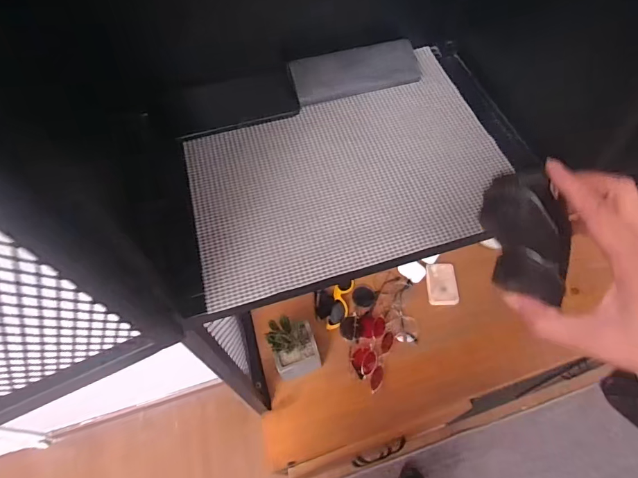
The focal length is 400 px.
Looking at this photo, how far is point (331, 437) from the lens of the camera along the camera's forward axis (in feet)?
2.579

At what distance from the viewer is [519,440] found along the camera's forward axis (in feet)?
4.830

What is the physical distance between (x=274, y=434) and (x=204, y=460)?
0.920 m

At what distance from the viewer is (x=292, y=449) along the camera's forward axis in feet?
2.499

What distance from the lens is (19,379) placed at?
0.287m

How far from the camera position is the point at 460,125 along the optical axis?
475 mm

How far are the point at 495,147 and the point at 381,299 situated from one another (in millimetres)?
484

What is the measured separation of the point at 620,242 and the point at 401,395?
0.656 metres

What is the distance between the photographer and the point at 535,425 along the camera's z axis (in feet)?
4.829

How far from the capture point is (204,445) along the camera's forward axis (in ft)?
5.000

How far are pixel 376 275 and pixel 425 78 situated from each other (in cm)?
46.8

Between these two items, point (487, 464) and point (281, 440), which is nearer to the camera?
point (281, 440)

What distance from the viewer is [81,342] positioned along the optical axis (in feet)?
0.926

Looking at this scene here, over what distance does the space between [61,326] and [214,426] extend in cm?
145.9

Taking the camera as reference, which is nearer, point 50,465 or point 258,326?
point 258,326

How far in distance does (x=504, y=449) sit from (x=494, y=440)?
47 mm

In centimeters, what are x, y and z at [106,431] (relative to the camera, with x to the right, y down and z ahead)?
(-79.9, 73.6, 160.0)

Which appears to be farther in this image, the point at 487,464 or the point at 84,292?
the point at 487,464

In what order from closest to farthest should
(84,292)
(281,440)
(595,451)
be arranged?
(84,292)
(281,440)
(595,451)

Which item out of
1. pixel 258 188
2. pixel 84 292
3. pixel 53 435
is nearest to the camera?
pixel 84 292

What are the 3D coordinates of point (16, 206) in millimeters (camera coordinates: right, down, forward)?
(-141, -15, 202)

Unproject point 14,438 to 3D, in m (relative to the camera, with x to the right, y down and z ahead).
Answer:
(-1.026, 0.680, 1.461)

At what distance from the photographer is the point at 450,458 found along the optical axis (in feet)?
4.840
